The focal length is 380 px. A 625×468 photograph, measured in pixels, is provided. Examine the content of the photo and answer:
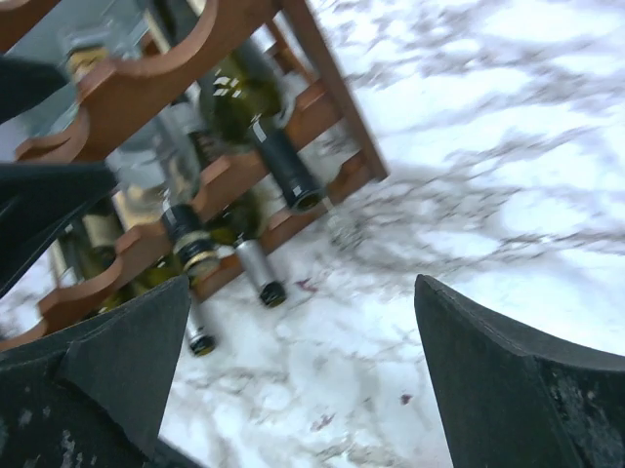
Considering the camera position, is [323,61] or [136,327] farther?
[323,61]

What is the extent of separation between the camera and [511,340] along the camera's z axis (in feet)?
0.274

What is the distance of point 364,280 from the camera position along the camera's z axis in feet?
1.263

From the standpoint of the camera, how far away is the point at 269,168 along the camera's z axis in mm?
283

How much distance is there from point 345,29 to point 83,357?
51.9cm

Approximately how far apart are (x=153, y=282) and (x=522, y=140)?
408mm

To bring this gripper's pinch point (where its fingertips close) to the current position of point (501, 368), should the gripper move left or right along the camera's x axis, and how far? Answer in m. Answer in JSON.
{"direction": "right", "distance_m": 0.045}

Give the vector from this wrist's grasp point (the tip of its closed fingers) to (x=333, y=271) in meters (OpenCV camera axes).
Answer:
(0.025, 0.017, 0.252)

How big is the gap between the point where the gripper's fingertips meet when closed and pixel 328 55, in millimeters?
174

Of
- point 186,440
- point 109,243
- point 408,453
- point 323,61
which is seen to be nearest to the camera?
point 323,61

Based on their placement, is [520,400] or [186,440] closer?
[520,400]

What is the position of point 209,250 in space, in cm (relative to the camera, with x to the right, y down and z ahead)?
(-8.0, 1.0, 29.0)

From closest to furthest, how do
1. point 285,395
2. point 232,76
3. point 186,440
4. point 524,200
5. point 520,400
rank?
point 520,400
point 232,76
point 524,200
point 285,395
point 186,440

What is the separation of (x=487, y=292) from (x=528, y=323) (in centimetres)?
4.0

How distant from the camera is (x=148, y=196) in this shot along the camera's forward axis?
305 mm

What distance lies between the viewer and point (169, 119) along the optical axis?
1.087 feet

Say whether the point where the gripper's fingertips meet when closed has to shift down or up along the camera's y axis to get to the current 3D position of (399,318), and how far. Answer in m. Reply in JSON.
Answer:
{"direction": "down", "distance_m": 0.058}

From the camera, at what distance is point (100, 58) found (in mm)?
346

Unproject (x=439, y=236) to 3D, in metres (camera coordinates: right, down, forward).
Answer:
(0.120, 0.000, 0.370)

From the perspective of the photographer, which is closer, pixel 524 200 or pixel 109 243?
pixel 524 200

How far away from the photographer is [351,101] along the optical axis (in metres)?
0.295

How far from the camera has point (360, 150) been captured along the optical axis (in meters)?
0.357

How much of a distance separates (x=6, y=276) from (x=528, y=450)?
7.80 inches

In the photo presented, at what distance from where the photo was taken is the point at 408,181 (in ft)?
1.311

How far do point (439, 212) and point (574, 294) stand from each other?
0.133m

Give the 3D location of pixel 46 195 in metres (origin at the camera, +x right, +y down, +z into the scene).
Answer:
(-0.112, -0.017, 0.158)

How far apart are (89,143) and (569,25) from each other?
0.454 metres
